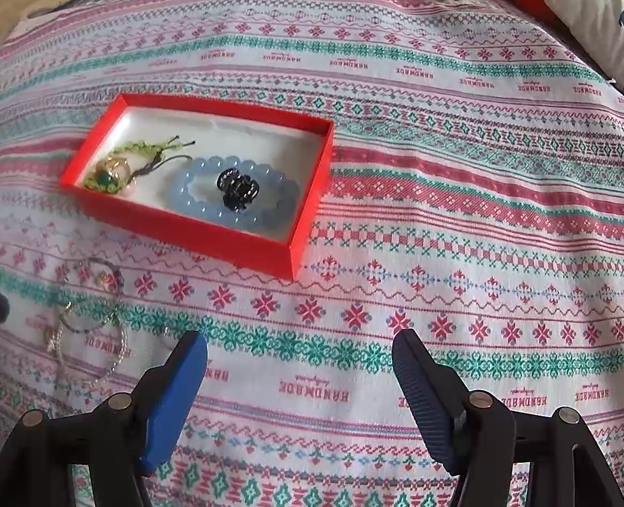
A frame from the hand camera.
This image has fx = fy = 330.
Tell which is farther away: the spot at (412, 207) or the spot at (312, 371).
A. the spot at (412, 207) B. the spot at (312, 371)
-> A.
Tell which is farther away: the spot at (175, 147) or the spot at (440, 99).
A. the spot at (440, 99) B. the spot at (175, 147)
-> A.
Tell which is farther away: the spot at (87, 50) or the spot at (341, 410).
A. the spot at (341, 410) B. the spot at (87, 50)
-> B.
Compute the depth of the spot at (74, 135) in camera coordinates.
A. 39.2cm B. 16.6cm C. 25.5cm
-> C.
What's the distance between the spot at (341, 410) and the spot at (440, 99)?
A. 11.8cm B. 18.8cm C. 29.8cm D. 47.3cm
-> C.
